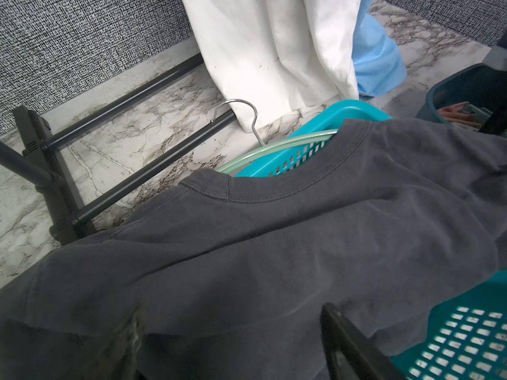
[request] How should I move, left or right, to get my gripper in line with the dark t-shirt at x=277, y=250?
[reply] right
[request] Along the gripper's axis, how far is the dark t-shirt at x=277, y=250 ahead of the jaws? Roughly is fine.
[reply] about 65 millimetres
